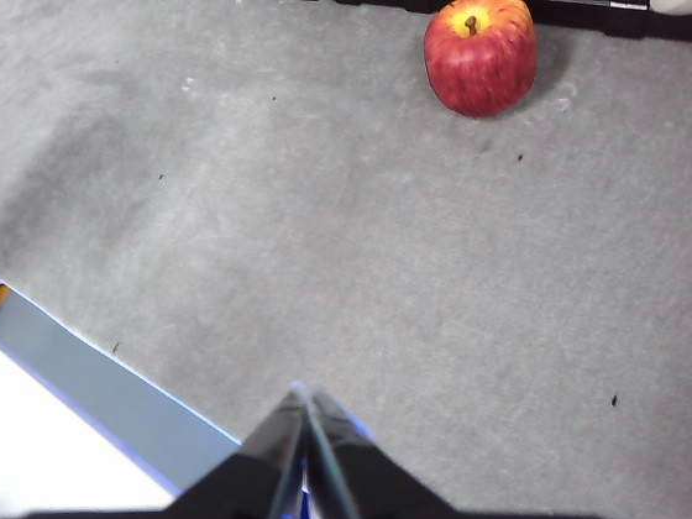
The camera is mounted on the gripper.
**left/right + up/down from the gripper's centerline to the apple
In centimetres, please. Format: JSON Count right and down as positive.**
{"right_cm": 10.5, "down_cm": -9.2}

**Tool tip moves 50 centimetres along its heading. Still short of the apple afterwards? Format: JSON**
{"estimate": false}

